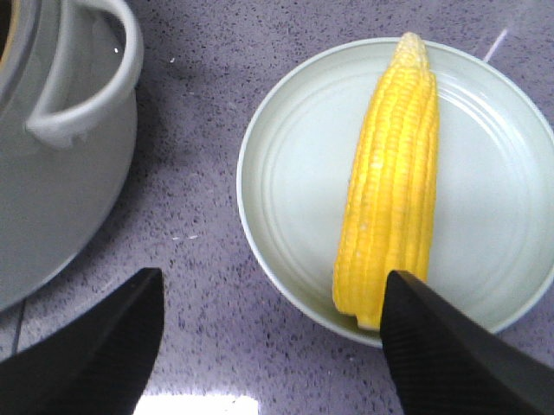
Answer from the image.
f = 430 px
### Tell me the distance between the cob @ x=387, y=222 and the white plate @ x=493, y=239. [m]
0.09 m.

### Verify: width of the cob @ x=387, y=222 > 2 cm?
Yes.

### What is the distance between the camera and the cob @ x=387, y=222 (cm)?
22 cm.

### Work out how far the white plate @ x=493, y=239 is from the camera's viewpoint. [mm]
265 mm.

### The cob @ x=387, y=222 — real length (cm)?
18 cm.

